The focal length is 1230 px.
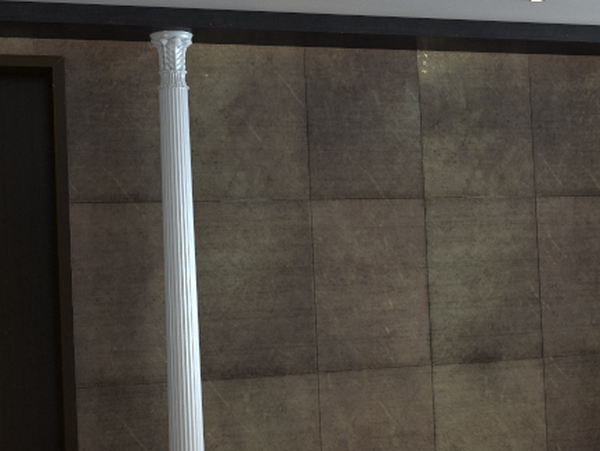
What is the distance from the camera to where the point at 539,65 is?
301 inches

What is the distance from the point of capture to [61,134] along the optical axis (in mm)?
6756

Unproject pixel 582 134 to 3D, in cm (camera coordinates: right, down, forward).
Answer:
(180, -58, 771)

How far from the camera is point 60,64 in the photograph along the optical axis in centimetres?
678

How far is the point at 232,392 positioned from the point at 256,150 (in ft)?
4.55

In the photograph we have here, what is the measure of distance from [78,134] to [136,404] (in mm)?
1508

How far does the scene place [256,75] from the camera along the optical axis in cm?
711

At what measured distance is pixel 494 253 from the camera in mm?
7477

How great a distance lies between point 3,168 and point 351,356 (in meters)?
2.24

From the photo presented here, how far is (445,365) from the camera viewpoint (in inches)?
289

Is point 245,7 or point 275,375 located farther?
point 275,375

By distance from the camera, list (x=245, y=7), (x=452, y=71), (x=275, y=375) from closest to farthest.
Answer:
(x=245, y=7), (x=275, y=375), (x=452, y=71)

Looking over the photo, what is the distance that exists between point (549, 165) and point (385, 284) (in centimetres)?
134

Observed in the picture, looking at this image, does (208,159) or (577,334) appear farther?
(577,334)

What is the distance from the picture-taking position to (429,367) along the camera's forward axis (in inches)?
287

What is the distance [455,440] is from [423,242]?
1206 millimetres

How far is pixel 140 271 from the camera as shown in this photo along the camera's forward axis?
22.4ft

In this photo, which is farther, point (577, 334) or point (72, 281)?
point (577, 334)

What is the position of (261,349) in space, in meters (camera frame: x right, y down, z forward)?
(-0.21, 0.71, 7.01)

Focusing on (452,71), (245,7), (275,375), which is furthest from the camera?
(452,71)

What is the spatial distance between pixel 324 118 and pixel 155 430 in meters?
2.04

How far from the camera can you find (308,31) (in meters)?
6.76

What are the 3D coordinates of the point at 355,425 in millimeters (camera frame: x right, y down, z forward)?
(329, 1168, 7140)
